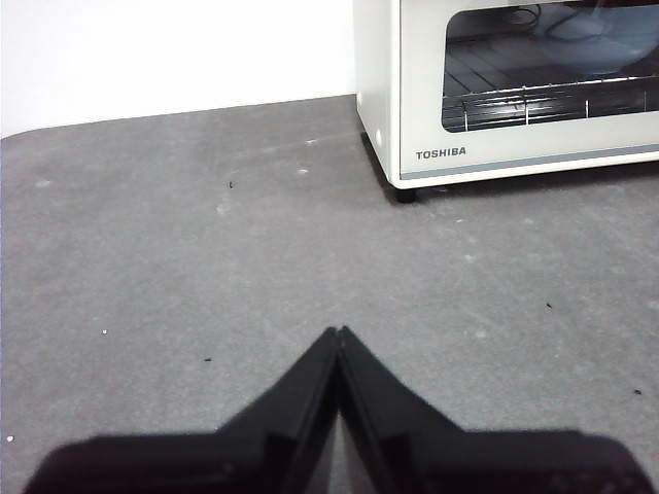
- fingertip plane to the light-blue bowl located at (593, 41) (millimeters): 277
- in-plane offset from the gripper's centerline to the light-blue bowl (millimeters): 190 to the right, then 93 up
